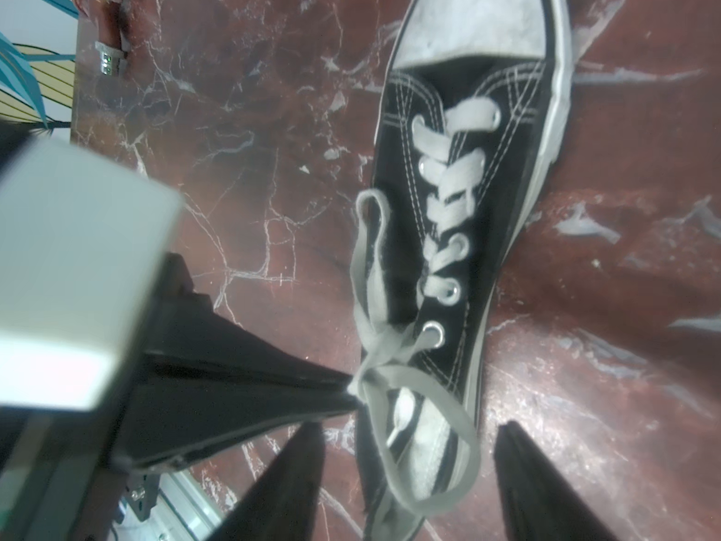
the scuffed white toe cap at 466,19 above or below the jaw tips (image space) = Above
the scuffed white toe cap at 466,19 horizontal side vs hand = Right
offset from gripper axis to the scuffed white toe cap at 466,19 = Right 2.2 centimetres; up 11.1 centimetres
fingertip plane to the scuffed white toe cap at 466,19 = 8.8 centimetres
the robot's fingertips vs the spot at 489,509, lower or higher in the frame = Higher
